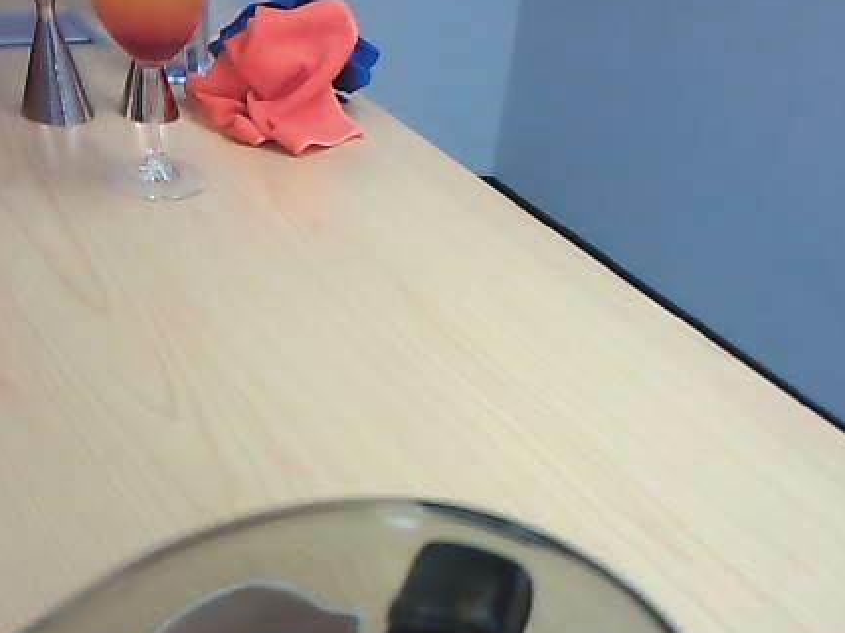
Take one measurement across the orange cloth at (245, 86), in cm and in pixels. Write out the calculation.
Real size ≈ 14.3 cm
Edges: (190, 96), (340, 70)
Size in the image = √((340 − 190)² + (96 − 70)²) = 152 px
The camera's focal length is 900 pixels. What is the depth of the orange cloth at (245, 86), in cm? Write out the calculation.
Depth = focal length × real size ÷ size in the image = 900 × 14.3 ÷ 152 = 84.7 cm
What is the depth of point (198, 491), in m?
0.464
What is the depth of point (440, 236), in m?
0.738
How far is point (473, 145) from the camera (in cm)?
265.9
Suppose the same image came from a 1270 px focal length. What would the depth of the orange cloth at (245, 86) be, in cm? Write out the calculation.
Depth = focal length × real size ÷ size in the image = 1270 × 14.3 ÷ 152 = 119.5 cm
